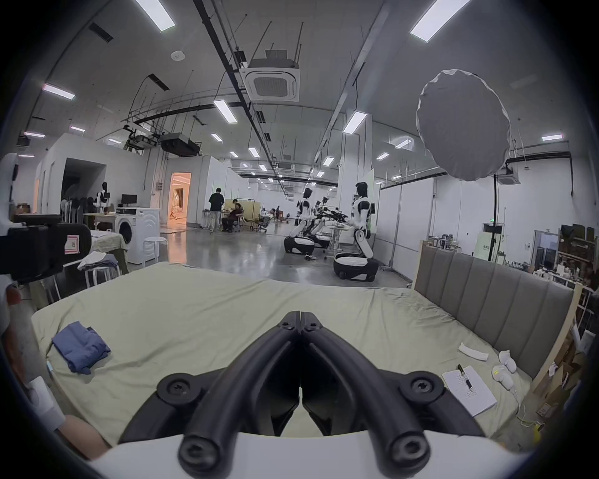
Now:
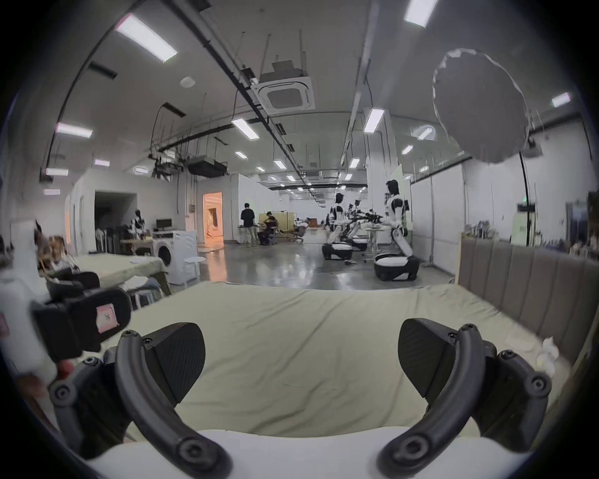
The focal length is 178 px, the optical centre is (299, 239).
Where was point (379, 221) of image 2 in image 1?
[344, 220]
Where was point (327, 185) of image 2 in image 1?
[298, 179]
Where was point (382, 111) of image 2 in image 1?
[364, 115]
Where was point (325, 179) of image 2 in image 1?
[297, 173]
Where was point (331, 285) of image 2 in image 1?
[289, 278]
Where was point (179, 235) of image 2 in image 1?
[142, 212]
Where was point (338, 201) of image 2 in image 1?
[306, 196]
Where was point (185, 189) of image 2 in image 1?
[154, 166]
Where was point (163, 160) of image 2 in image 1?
[137, 132]
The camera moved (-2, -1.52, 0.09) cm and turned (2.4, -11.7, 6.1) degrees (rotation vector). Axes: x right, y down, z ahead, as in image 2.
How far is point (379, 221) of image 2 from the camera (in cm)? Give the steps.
Match in image 1: (344, 220)
Lens distortion: small
Without the rotation = (344, 220) rotated by (-2.4, 11.7, -6.1) degrees = (383, 219)
Shift in x = 383 - 379 = 4 px, too small to triangulate
Depth ≈ 240.6 cm
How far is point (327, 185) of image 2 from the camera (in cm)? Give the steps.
Match in image 1: (298, 179)
Lens distortion: small
Without the rotation = (298, 179) rotated by (-2.4, 11.7, -6.1) degrees = (328, 185)
Shift in x = 328 - 327 = 1 px, too small to triangulate
Depth ≈ 819.0 cm
